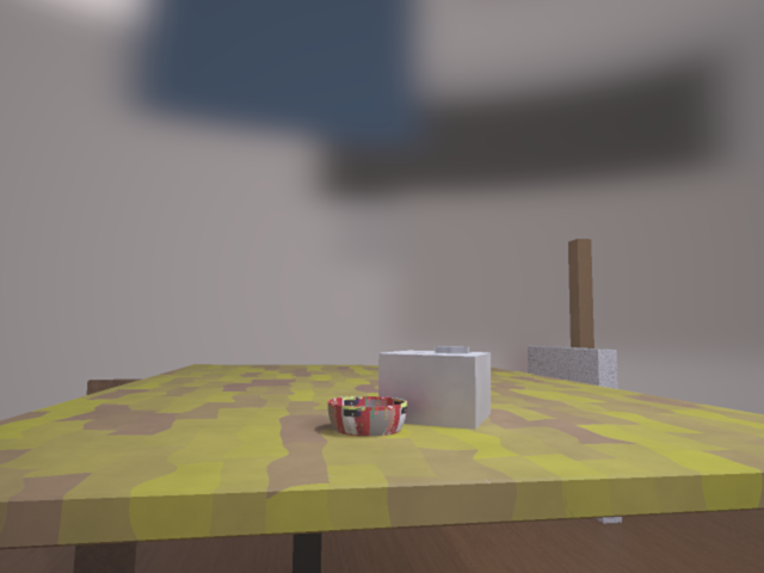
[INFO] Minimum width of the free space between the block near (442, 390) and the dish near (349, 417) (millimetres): 7
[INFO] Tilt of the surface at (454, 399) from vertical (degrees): 0
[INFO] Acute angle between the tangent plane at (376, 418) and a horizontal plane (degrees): 81
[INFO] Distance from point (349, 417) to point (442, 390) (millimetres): 118
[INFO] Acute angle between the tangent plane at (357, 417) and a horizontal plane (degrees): 83
